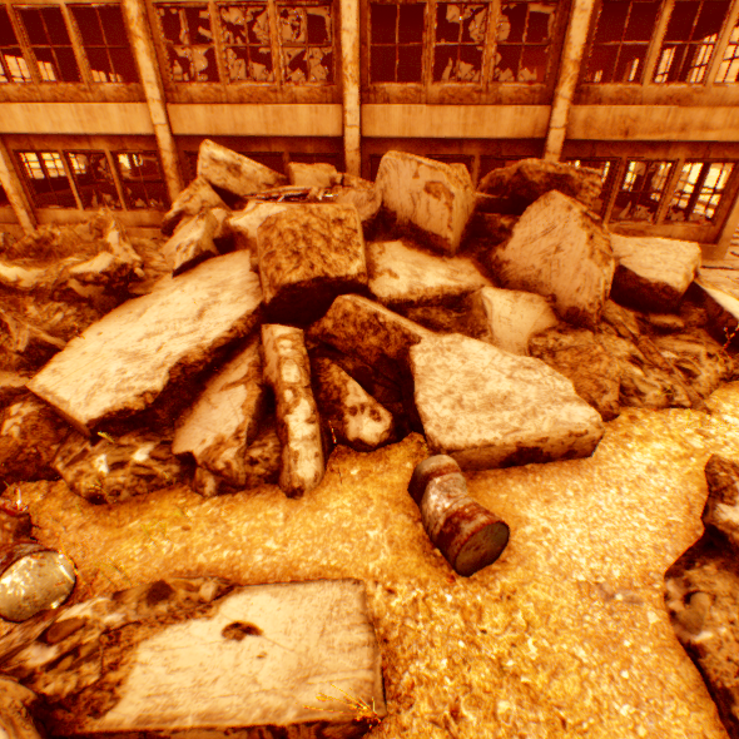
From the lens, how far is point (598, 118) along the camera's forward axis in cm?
962

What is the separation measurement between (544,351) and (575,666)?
3.97 metres

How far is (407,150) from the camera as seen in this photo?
10.5m

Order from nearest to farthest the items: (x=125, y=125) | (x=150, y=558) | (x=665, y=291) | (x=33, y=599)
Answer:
(x=33, y=599) < (x=150, y=558) < (x=665, y=291) < (x=125, y=125)

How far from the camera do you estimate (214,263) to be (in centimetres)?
747

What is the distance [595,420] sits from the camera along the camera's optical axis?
3.97m

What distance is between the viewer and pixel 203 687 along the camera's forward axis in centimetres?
233

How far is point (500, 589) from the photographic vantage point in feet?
9.83

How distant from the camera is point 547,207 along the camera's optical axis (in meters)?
6.12

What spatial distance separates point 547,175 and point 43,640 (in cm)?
879

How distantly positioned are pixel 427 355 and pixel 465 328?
5.49 feet

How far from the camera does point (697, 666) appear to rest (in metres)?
2.52

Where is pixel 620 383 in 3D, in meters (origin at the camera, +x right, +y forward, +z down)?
(3.40, 5.35, 0.20)

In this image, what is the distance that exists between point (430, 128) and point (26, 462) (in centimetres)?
1050

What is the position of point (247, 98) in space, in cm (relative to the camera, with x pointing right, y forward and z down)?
(-306, 1034, -681)

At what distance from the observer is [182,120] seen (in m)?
10.6

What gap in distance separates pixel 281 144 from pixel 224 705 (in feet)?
38.3

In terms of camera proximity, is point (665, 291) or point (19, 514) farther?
point (665, 291)

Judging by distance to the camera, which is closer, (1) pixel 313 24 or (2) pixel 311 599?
(2) pixel 311 599

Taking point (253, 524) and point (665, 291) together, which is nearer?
point (253, 524)

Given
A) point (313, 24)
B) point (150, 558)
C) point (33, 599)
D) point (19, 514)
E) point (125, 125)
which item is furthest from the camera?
point (313, 24)

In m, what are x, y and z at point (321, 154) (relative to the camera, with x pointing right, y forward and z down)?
(-1.27, 10.84, -5.69)

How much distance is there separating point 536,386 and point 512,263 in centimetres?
306
